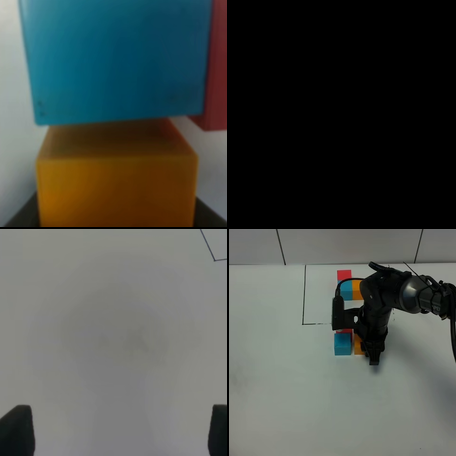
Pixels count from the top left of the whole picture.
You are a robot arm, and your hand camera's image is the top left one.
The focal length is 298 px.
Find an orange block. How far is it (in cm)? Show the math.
Location: (115, 191)
Opposite edges: (36, 177), (196, 177)
Size in the image = 196 - 36 = 160 px
True size ≈ 4.6 cm
Distance from the camera = focal length · true size / size in the image = 298 · 4.6 / 160 = 8.6 cm
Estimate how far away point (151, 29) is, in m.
0.070
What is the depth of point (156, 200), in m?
0.089
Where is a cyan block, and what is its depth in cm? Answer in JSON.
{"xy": [115, 58], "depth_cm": 7.2}
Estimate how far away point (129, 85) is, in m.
0.075
